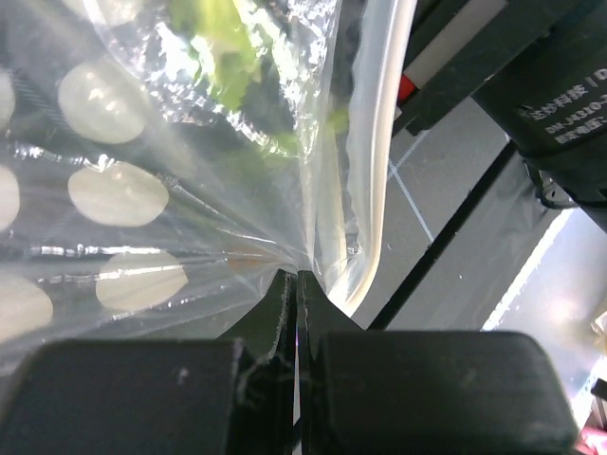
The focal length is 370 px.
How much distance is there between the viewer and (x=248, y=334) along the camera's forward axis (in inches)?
3.24

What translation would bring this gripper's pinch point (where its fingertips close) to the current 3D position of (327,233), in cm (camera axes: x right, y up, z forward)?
(1.4, 1.6, 2.0)

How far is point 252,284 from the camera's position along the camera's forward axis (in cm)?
17.9

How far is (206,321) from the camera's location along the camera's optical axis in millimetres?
177

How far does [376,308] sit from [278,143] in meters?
0.138

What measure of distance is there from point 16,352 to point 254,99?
13.4cm

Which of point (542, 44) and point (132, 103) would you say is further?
point (132, 103)

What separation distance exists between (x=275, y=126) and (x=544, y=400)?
149 mm

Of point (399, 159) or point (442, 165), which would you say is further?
point (442, 165)

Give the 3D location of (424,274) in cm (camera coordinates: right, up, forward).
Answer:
(8.7, -3.2, 27.0)

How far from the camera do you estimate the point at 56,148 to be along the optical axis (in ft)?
0.414

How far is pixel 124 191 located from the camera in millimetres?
140

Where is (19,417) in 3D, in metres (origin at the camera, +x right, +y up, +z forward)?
(-0.023, -0.015, 0.030)

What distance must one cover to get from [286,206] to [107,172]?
0.073 metres

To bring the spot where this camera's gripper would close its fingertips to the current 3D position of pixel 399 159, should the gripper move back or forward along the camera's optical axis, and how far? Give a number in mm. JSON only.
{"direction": "forward", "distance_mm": 77}

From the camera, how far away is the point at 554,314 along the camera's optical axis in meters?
0.419

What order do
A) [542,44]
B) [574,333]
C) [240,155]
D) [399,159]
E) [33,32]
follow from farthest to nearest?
1. [574,333]
2. [399,159]
3. [240,155]
4. [33,32]
5. [542,44]

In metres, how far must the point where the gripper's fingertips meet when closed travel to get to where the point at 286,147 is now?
0.057

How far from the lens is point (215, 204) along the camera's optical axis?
15.9 cm

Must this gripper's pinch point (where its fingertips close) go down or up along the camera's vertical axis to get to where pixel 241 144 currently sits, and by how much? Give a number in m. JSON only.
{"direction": "up", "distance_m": 0.055}

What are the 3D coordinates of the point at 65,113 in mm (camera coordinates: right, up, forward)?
(-81, 39, 124)

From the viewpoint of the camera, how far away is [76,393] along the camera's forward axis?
0.031 meters

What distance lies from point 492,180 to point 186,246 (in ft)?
0.790

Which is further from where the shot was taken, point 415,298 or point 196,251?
point 415,298

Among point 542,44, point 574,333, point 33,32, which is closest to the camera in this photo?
point 542,44

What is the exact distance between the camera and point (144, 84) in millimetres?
135

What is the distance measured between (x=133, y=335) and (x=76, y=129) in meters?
0.087
